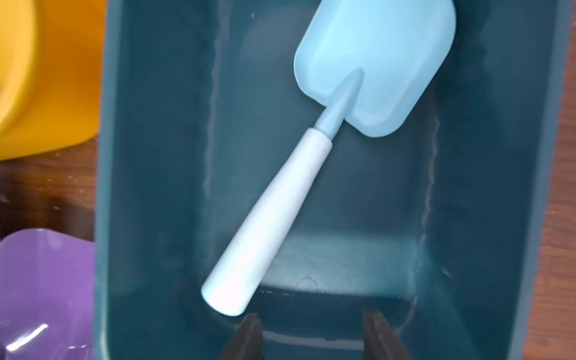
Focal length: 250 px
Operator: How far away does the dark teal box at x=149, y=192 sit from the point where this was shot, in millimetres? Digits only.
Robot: 127
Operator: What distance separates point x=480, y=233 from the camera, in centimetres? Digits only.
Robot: 12.2
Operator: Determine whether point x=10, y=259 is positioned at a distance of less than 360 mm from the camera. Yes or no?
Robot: Yes
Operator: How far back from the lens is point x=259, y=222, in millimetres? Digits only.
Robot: 137
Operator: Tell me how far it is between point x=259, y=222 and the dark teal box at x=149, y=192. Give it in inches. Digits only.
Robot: 2.2
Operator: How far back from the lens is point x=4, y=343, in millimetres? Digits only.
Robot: 175
